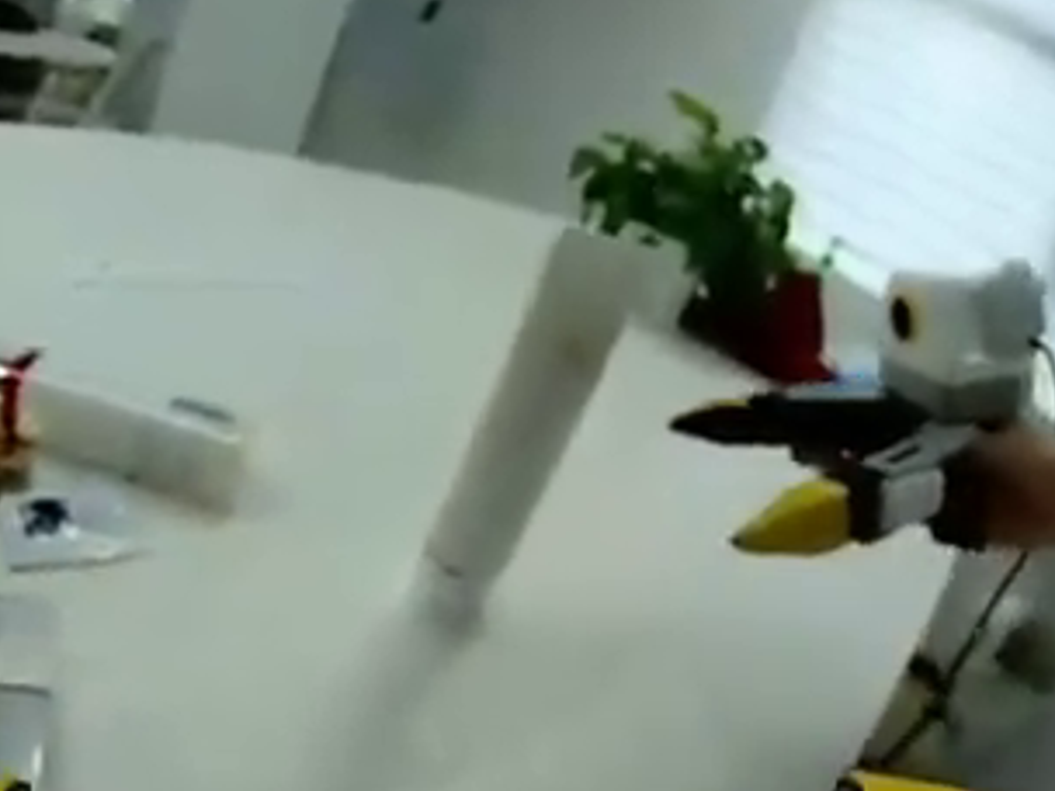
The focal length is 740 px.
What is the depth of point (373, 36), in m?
3.481
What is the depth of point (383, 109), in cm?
348.3
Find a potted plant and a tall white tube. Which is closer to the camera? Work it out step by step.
Potted plant: at (702, 199), depth ≈ 98.8 cm
Tall white tube: at (602, 279), depth ≈ 27.3 cm
Comparison: 27.3 < 98.8
Closer to the camera: tall white tube
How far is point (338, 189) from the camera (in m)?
1.112
